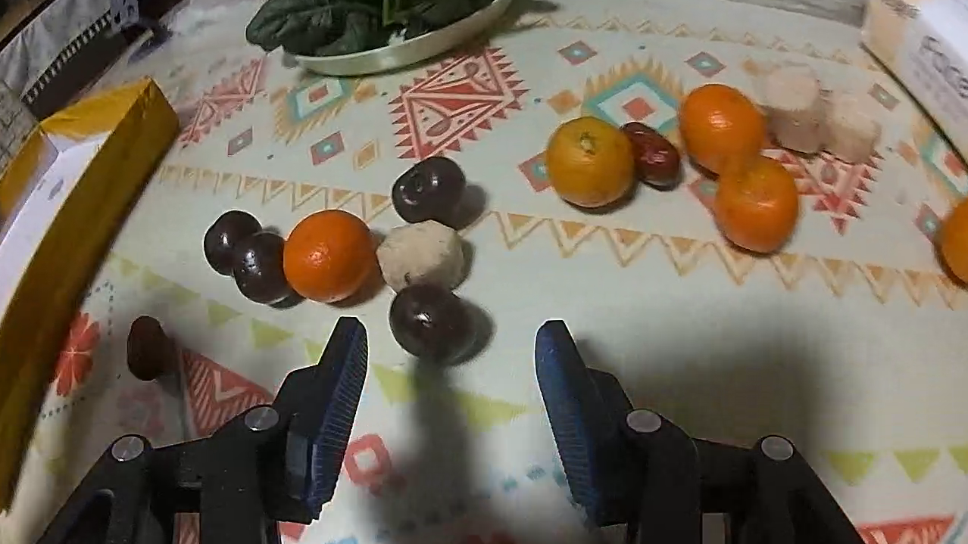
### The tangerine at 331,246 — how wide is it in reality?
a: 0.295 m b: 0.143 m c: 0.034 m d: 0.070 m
c

